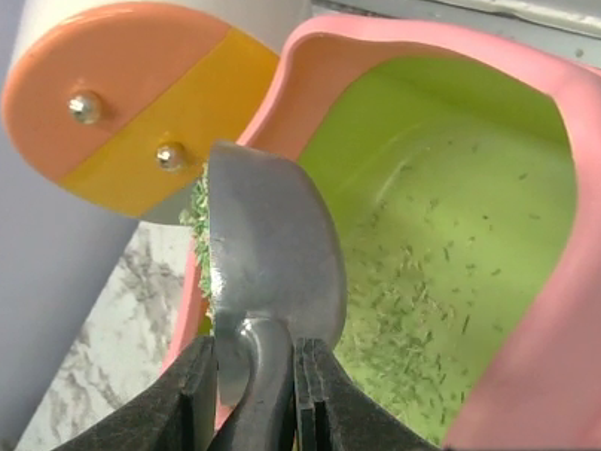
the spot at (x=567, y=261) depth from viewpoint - 21.5 centimetres
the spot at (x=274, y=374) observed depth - 12.8 centimetres
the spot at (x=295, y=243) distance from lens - 16.8 centimetres
